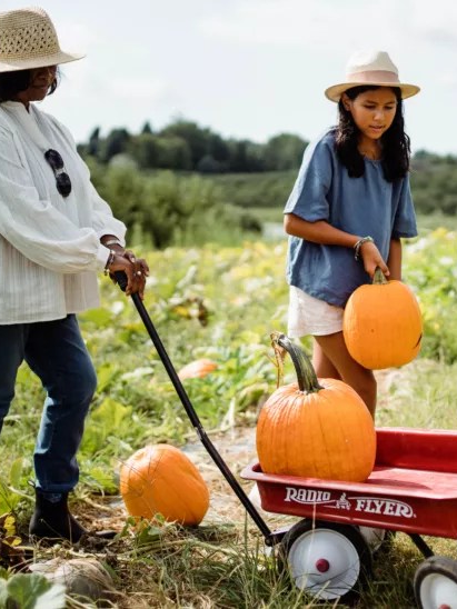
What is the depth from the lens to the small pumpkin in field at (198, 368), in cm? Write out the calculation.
Opposite edges: (178, 375), (216, 363)
Actual size across the view ≈ 25.5 cm
Size in the image = √((216 − 178)² + (375 − 363)²) = 40 px
Focal length ≈ 860 px
Depth = focal length × actual size / size in the image = 860 × 25.5 / 40 = 548.2 cm
